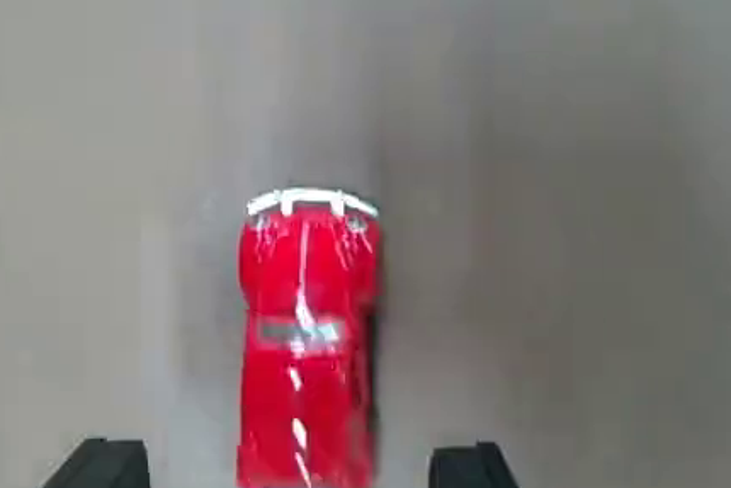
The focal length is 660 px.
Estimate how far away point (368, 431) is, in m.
0.227
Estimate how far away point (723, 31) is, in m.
0.212
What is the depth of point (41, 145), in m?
0.234
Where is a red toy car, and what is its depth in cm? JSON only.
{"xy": [310, 240], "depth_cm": 20.3}
